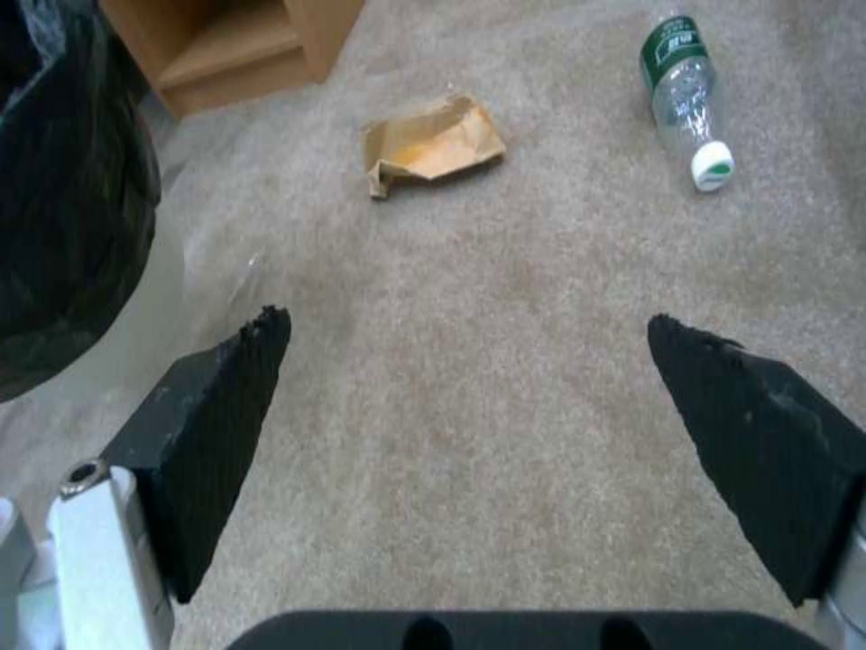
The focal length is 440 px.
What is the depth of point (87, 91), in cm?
24.7
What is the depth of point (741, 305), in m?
0.35
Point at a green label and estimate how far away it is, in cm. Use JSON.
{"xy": [675, 41], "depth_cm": 43.7}
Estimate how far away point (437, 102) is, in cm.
51.7
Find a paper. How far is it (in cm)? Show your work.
Location: (452, 136)
Edges: (366, 165), (490, 120)
Span in pixels = √((490 - 366)² + (165 - 120)²) = 132 px
True span ≈ 16.0 cm
Depth = focal length · true span / span in pixels = 440 · 16.0 / 132 = 53.3 cm
